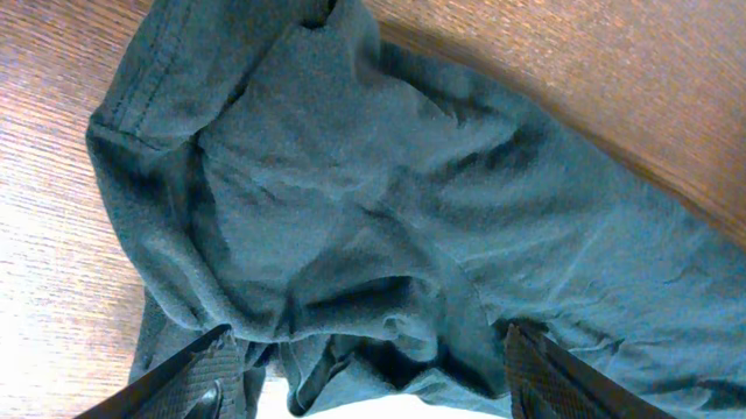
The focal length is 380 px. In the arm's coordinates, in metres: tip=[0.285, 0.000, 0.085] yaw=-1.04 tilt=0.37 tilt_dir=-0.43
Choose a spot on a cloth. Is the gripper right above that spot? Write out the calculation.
Cloth: at (361, 208)
Spot straight below the gripper: (316, 237)
Gap right in the image ≈ 0.022 m
Gap up in the image ≈ 0.012 m
Image right, in the arm's axes = (cos(yaw), sin(yaw)) = (cos(-1.04), sin(-1.04)) = (0.506, -0.862)
Image up, in the arm's axes = (-sin(yaw), cos(yaw)) = (0.862, 0.506)
Move = gap right × image right + gap up × image up = 0.022 × (0.506, -0.862) + 0.012 × (0.862, 0.506) = (0.021, -0.013) m
Target = tip + move = (0.285, 0.000) + (0.021, -0.013) = (0.306, -0.013) m
Length of the move = √(0.021² + (-0.013)²) = 0.025 m
Lined up (within 0.02 m)? 0.025 ≥ 0.02, so no
